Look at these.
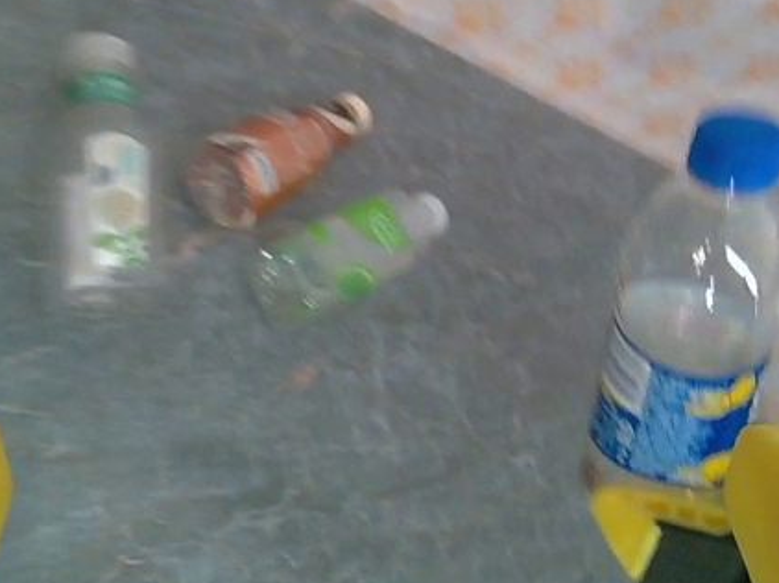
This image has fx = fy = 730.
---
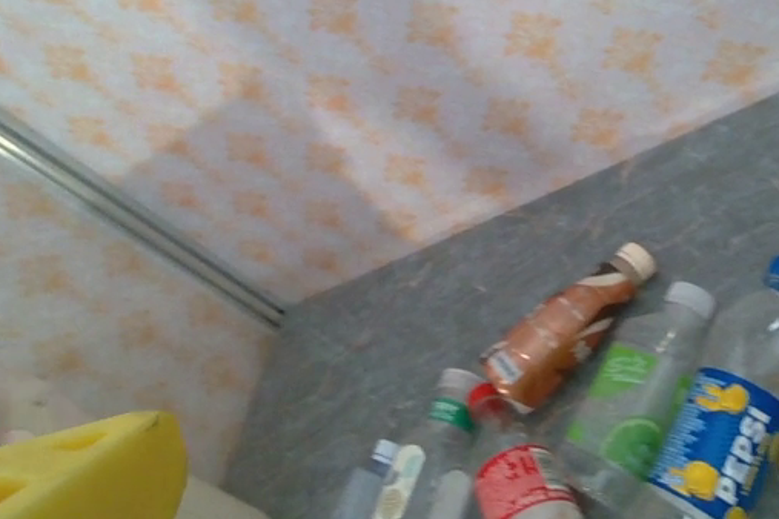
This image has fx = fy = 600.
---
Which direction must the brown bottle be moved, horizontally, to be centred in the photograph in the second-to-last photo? right
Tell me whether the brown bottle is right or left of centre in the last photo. right
